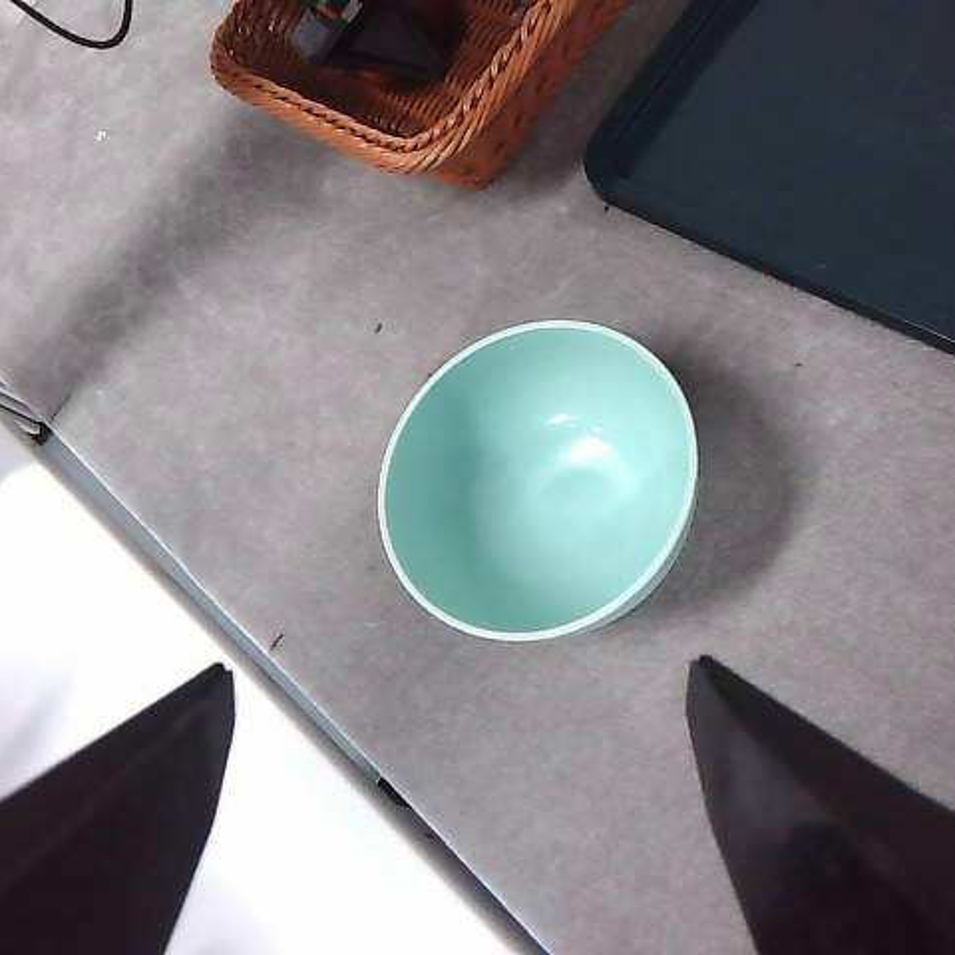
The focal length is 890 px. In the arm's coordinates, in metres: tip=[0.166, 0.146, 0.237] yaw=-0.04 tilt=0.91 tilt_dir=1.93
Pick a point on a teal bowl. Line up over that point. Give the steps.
Teal bowl: at (538, 482)
Going straight down, the gripper lands at: (752, 820)
Gap right in the picture ≈ -0.066 m
Gap up in the picture ≈ 0.130 m
Picture right, in the arm's axes = (cos(yaw), sin(yaw)) = (cos(-0.04), sin(-0.04)) = (0.999, -0.040)
Picture up, in the arm's axes = (-sin(yaw), cos(yaw)) = (0.040, 0.999)
Move = gap right × picture right + gap up × picture up = -0.066 × (0.999, -0.040) + 0.130 × (0.040, 0.999) = (-0.061, 0.133) m
Target = tip + move = (0.166, 0.146) + (-0.061, 0.133) = (0.105, 0.279) m
Distance to move = √((-0.061)² + 0.133²) = 0.146 m
Already lined up (within 0.02 m)? 0.146 ≥ 0.02, so no
